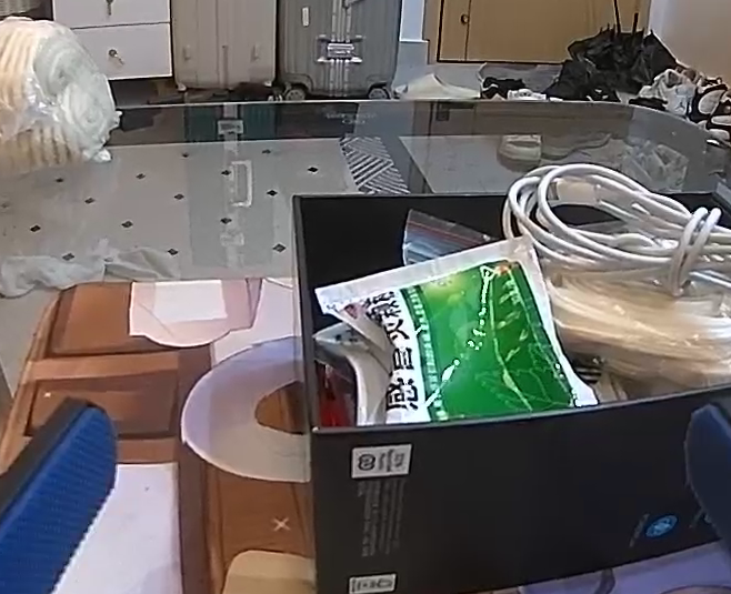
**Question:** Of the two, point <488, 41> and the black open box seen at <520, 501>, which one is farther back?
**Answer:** Point <488, 41>

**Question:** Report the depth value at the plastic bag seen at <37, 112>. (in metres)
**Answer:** 0.390 m

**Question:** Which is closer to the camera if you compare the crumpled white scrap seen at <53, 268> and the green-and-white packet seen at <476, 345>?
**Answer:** The green-and-white packet

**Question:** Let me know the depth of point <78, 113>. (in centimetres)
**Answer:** 42.6 cm

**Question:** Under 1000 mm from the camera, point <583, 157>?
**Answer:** Yep

